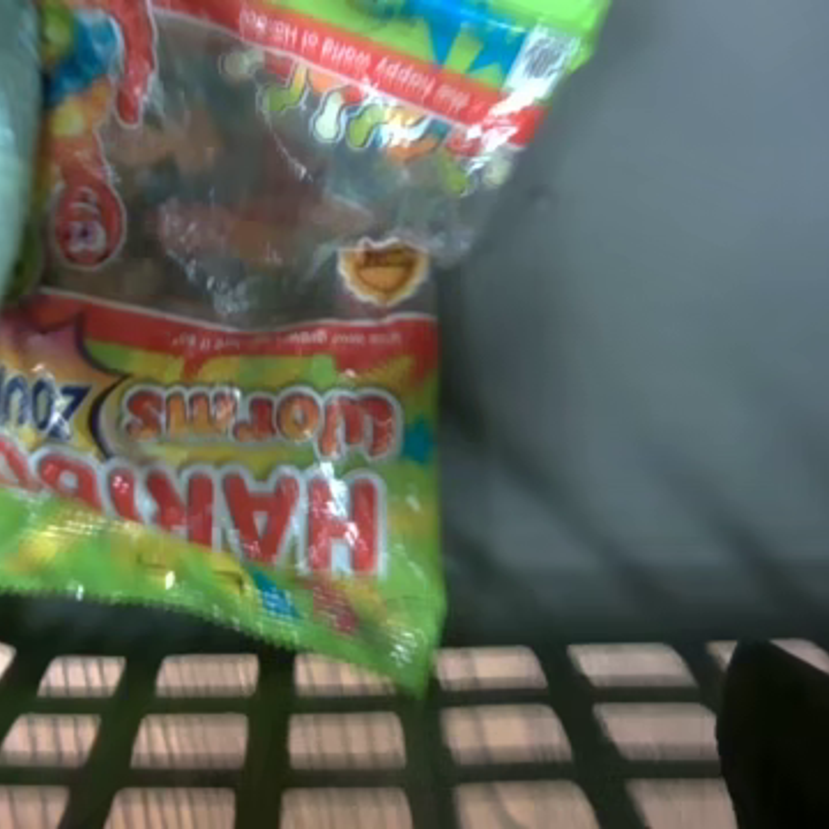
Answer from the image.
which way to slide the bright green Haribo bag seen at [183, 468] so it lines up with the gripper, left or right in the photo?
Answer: Right
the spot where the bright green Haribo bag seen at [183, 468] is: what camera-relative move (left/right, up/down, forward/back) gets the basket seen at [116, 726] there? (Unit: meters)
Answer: Right: 0.016 m; up: 0.062 m; forward: 0.002 m
